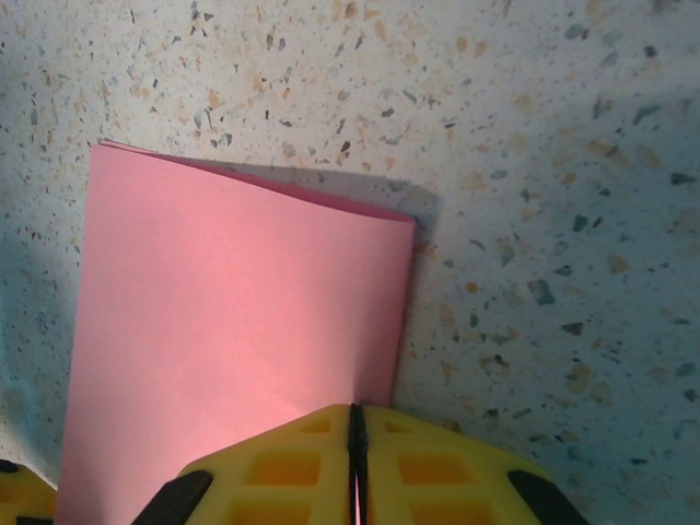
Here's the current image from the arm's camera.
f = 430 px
**Question:** i need the depth for the paper seen at <242, 307>
A) 20.1cm
B) 10.3cm
**Answer:** B) 10.3cm

**Question:** Tell me the distance from the camera to pixel <108, 386>.
A) 13.8cm
B) 50.5cm
C) 26.4cm
**Answer:** A) 13.8cm

**Question:** What's the depth of pixel <230, 364> in this frame?
A) 22.5cm
B) 10.8cm
C) 96.7cm
D) 46.6cm
**Answer:** B) 10.8cm

**Question:** Which of pixel <63, 502> or pixel <582, 127> is the shorter distance from the camera?
A) pixel <63, 502>
B) pixel <582, 127>
**Answer:** B) pixel <582, 127>

**Question:** Quick one: depth of pixel <216, 59>?
A) 9.5cm
B) 15.6cm
C) 5.8cm
**Answer:** A) 9.5cm

**Question:** How far away does pixel <70, 152> sit from the point where this was shot?
A) 12.7cm
B) 7.9cm
**Answer:** A) 12.7cm

